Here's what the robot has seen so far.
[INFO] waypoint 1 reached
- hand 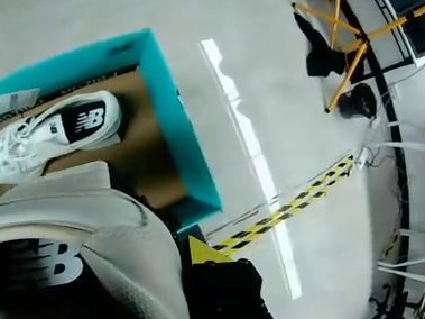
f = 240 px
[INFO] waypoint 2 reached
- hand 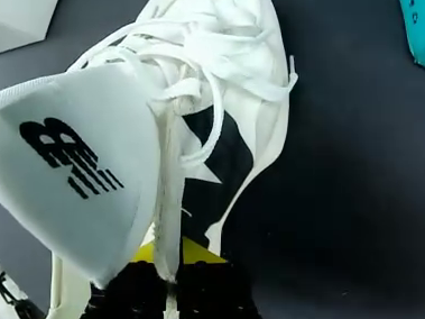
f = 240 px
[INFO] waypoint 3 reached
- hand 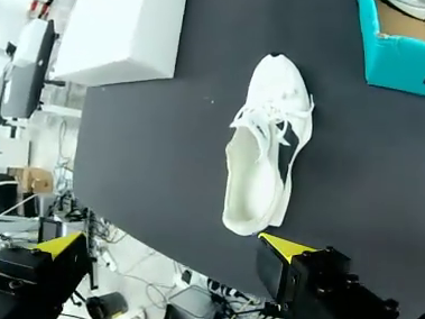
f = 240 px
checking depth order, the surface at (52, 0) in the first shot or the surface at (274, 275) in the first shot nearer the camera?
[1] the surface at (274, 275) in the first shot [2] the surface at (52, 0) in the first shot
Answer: 2
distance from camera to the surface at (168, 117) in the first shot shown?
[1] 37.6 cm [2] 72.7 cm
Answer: 1
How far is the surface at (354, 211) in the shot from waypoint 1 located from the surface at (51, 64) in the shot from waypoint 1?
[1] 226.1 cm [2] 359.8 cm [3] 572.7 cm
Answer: 1
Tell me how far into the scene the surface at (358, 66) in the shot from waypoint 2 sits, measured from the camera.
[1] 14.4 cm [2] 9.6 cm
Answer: 1
